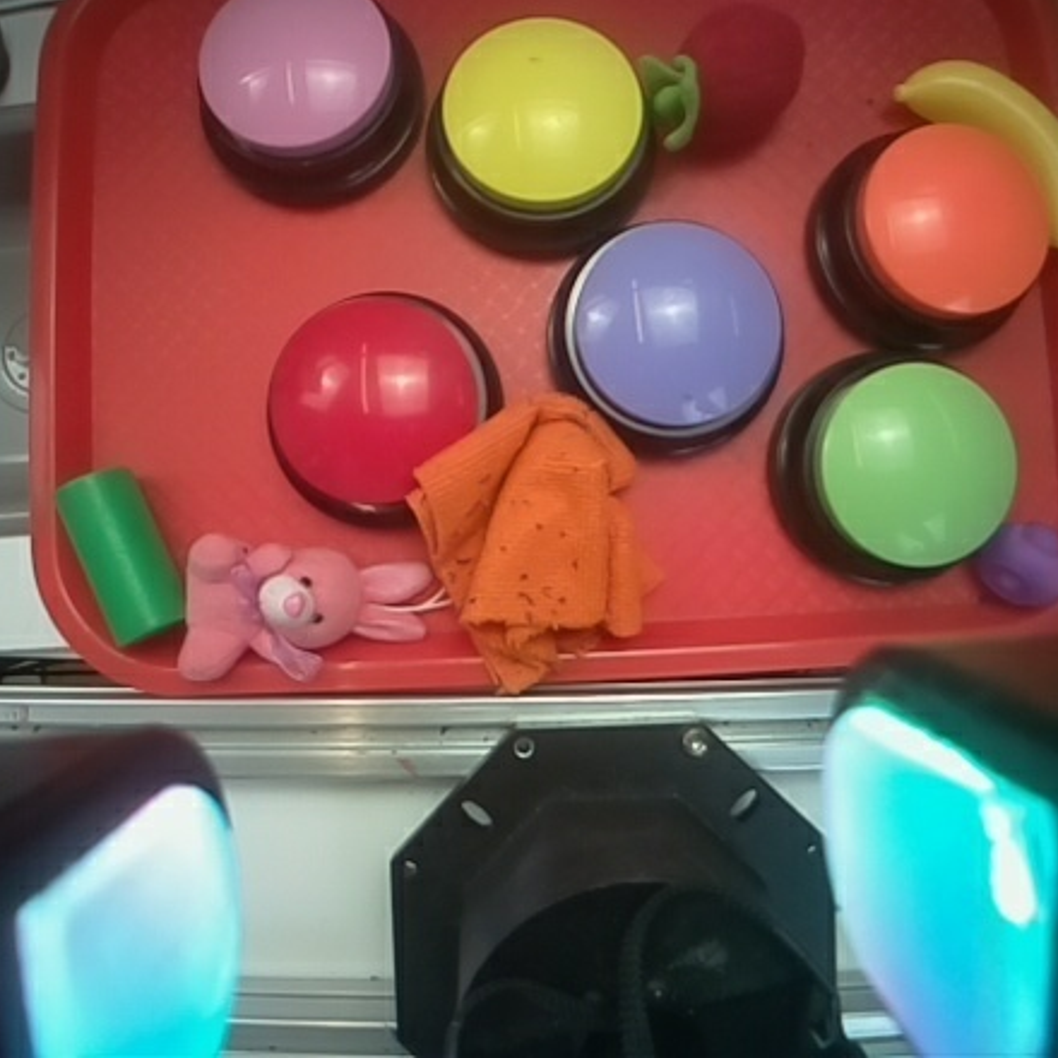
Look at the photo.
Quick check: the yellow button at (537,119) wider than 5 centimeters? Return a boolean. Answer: true
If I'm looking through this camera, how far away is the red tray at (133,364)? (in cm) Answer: It's roughly 30.3 centimeters from the lens.
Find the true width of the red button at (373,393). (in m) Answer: About 0.082 meters across.
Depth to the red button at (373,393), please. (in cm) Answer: Around 27.2 centimeters.
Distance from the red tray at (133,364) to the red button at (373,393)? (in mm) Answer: Somewhere around 107 millimeters.
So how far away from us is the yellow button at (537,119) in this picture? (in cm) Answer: Estimated at 27.4 centimeters.
